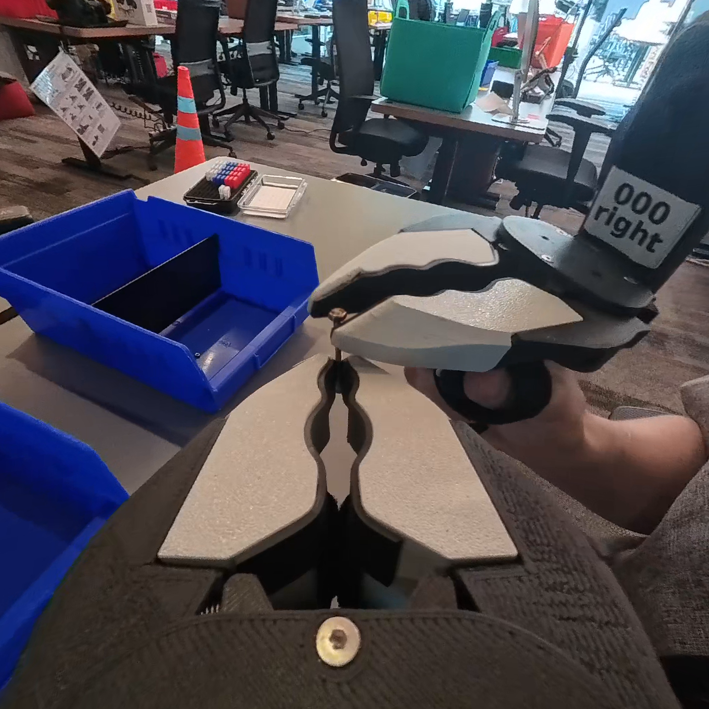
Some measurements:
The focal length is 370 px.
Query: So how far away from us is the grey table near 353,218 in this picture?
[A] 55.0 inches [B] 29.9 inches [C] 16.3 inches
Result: [B]
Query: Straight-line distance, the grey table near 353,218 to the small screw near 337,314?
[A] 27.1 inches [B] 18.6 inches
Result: [A]
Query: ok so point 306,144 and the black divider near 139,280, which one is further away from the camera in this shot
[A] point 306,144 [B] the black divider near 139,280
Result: [A]
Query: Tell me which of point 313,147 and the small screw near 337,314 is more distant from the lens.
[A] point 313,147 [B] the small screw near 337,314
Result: [A]
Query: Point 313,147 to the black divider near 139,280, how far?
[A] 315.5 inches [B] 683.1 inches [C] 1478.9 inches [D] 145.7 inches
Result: [D]
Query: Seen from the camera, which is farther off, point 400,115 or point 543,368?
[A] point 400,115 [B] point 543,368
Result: [A]
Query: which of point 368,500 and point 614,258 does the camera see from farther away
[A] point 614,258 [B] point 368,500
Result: [A]
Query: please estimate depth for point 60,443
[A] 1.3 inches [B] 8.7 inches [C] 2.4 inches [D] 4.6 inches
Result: [B]
